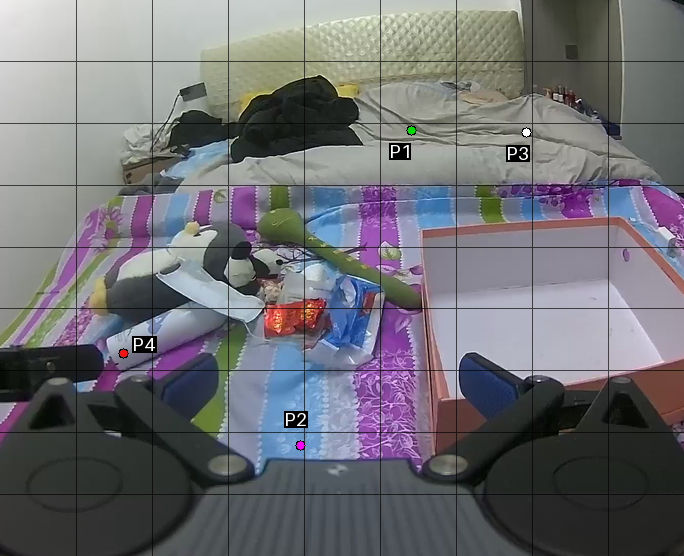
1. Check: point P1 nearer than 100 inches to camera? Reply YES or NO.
YES.
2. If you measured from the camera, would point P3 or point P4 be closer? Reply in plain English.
Of point P4 and point P3, the one nearer the lens is point P4.
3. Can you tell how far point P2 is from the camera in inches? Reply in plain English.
The camera depth at point P2 is 15.8 inches.
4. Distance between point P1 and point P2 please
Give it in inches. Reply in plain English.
The distance separating point P1 and point P2 is roughly 40.3 inches.
